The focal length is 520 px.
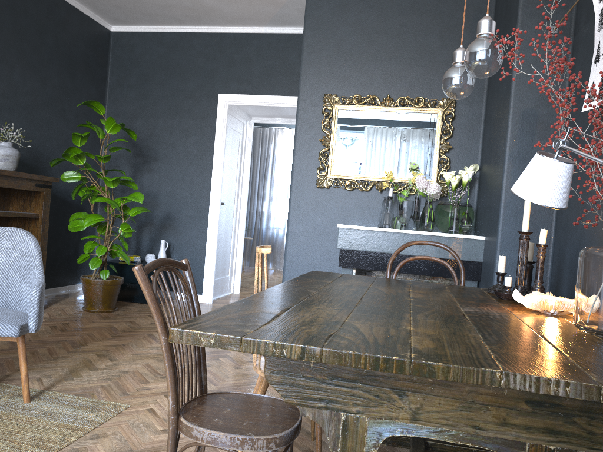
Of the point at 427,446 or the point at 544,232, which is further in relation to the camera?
the point at 427,446

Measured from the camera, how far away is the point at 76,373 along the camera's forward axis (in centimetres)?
296

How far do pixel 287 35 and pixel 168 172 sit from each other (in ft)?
6.45

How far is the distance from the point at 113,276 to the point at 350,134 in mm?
2607

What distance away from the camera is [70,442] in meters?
2.09

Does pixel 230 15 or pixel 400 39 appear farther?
pixel 230 15

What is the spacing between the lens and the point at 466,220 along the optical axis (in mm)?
3698

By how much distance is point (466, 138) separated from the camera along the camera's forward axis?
407cm

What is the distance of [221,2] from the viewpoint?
5.01 m

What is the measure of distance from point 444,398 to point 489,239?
2.37 m

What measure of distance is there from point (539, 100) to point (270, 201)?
24.9 feet

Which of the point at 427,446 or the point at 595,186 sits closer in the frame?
the point at 595,186

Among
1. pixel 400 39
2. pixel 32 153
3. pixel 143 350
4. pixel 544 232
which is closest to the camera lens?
pixel 544 232

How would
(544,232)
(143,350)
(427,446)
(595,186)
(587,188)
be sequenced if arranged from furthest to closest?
(143,350) > (587,188) > (427,446) > (544,232) > (595,186)

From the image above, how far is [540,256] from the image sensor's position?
6.73 feet

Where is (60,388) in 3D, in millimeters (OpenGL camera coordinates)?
(-1241, -797, -2693)

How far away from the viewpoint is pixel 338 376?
116 centimetres

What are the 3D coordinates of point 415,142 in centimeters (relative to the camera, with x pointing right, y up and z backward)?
(90, 73, -413)

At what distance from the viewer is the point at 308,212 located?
170 inches

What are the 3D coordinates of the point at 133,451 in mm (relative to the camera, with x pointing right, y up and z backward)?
(-662, -860, -2064)

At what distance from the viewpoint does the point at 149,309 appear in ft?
16.5

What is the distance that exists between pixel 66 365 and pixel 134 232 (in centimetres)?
295

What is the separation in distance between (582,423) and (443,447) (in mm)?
1336
